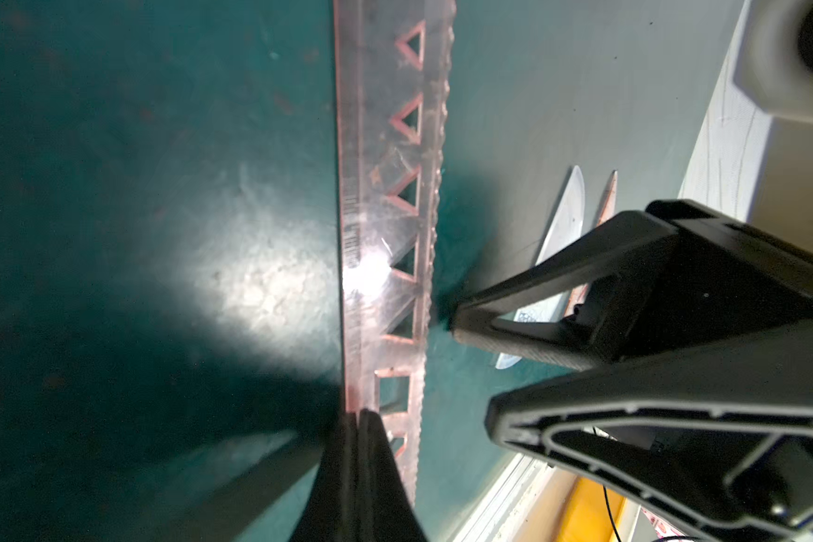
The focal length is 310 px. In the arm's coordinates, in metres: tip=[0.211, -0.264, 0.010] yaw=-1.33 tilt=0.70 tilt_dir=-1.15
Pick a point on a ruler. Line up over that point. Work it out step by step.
Ruler: pixel (390, 25)
Where the gripper would land: (354, 424)
Gap right in the image ≈ 0.007 m
Gap up in the image ≈ 0.098 m
Image right, in the arm's axes = (cos(yaw), sin(yaw)) = (cos(-1.33), sin(-1.33)) = (0.238, -0.971)
Image up, in the arm's axes = (-sin(yaw), cos(yaw)) = (0.971, 0.238)
Move = gap right · image right + gap up · image up = 0.007 · (0.238, -0.971) + 0.098 · (0.971, 0.238) = (0.097, 0.017) m
Target = tip + move = (0.211, -0.264) + (0.097, 0.017) = (0.308, -0.247) m
Length of the move = √(0.097² + 0.017²) = 0.098 m
Lined up before moving (within 0.02 m)? 0.098 ≥ 0.02, so no
